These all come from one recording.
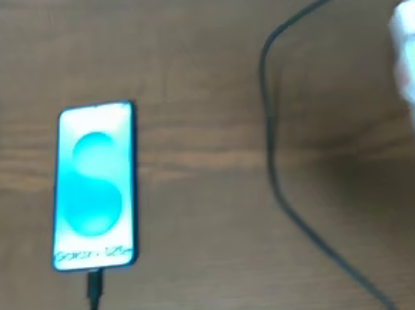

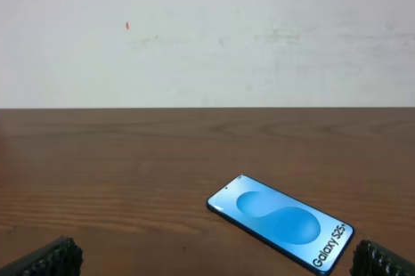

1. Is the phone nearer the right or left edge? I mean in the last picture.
right
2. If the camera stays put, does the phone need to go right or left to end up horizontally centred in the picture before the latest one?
right
